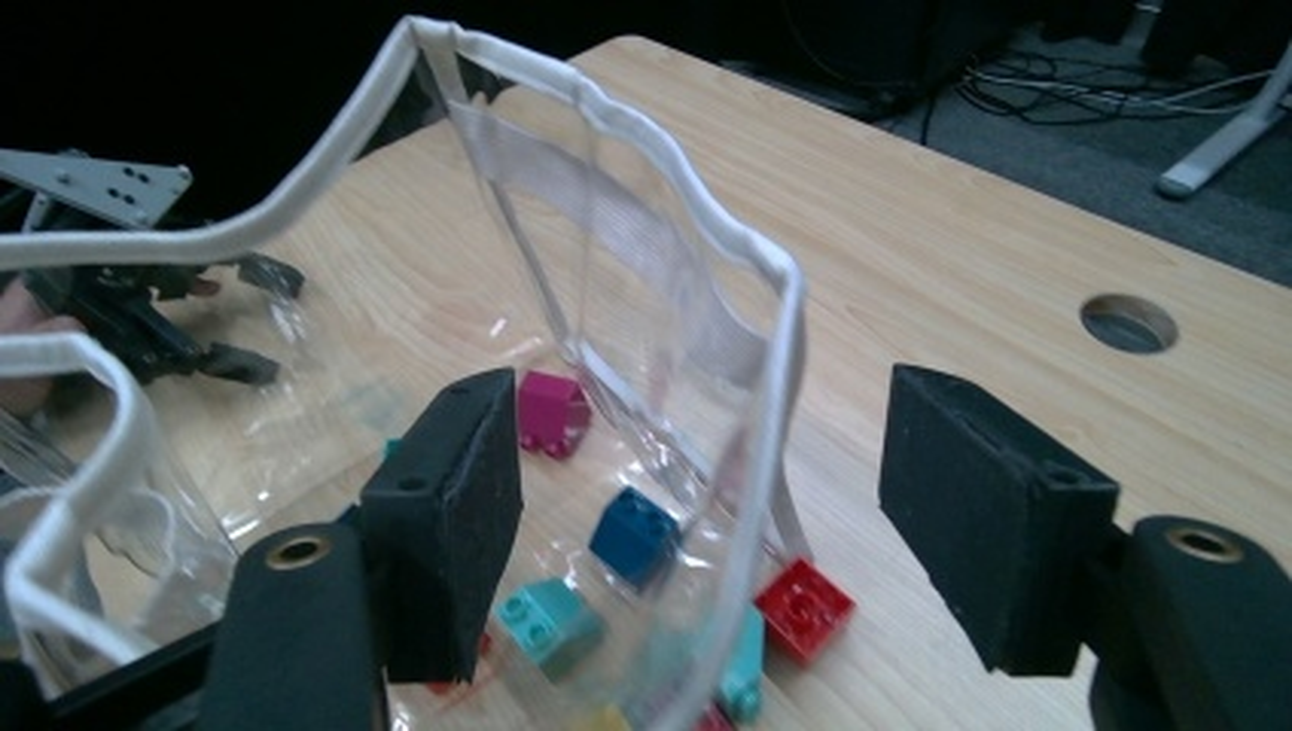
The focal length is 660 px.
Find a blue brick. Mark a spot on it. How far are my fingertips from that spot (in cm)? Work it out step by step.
Where the fingertips would meet: at (697, 404), depth ~ 11.2 cm
Blue brick: at (635, 540), depth ~ 29.4 cm
Forward = object depth - fingertip depth = 29.4 - 11.2 = 18.2 cm
Right of the fingertips ~ -1.3 cm
Down from the fingertips ~ 7.1 cm
Straight-line distance = sqrt(forward**2 + right**2 + down**2) = sqrt(18.2**2 + (-1.3)**2 + 7.1**2) = 19.6 cm
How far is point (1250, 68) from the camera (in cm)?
163.1
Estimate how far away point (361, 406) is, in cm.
39.8
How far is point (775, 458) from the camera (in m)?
0.131
